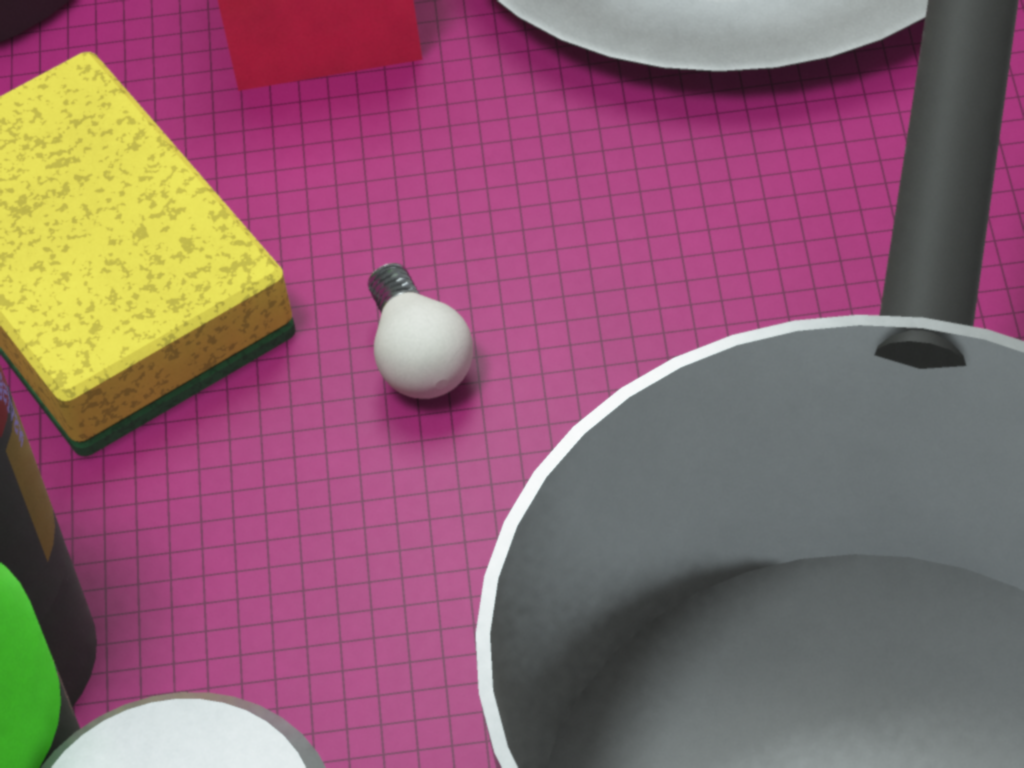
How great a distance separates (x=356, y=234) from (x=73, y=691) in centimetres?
16.4

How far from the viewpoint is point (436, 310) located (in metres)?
0.770

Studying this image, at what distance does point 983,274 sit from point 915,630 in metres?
0.119

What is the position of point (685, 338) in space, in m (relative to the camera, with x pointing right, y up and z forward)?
(0.047, 0.012, 0.789)

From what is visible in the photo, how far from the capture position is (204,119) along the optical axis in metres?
0.853

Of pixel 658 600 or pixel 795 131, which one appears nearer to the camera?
pixel 658 600

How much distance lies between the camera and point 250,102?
0.855 metres

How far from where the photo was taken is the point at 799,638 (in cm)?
72.5

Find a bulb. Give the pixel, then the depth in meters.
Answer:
(417, 337), 0.765 meters

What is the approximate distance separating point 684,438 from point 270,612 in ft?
0.421

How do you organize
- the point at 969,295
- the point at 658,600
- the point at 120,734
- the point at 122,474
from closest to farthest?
the point at 120,734, the point at 969,295, the point at 658,600, the point at 122,474

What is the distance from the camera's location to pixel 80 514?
77.1 cm

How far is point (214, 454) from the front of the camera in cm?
77.9

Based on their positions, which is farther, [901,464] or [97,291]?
[97,291]

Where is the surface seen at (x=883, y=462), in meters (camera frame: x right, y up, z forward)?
(0.090, -0.019, 0.707)

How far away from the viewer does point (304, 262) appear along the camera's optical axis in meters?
0.817

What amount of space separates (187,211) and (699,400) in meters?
0.184

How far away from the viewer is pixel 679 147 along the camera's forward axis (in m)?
0.831
